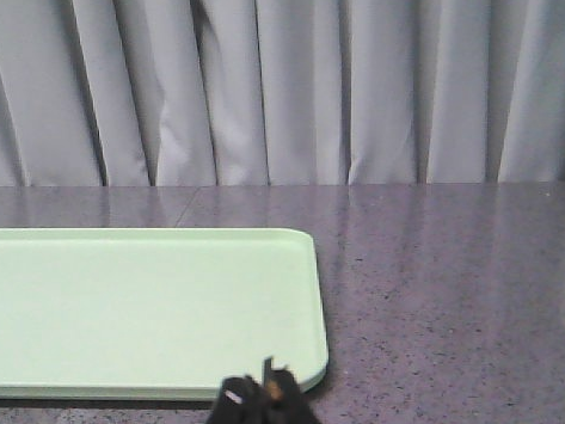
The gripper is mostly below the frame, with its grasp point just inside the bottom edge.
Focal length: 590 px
Find: distance between gripper tips and the flat light-green tray at (91,309). Report lengths in millimetres. 311 millimeters.
